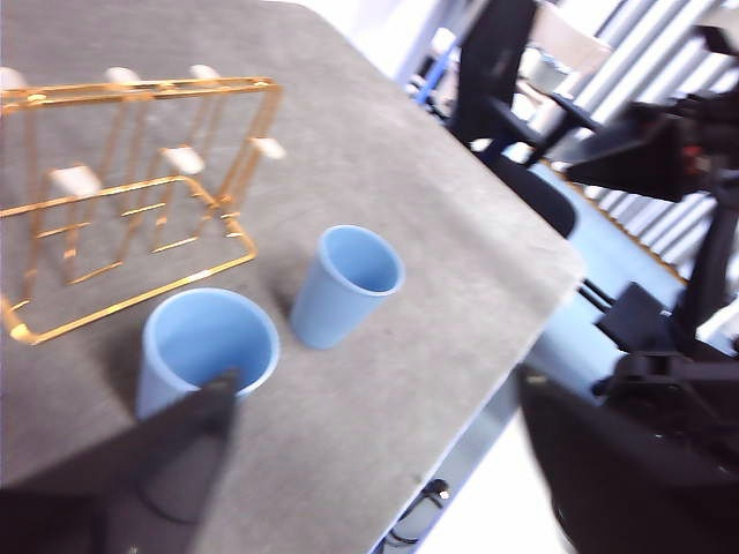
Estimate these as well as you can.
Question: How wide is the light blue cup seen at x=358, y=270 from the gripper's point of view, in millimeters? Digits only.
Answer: 68

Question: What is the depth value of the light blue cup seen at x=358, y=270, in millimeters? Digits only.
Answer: 491

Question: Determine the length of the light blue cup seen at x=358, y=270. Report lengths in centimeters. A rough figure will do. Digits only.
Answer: 12

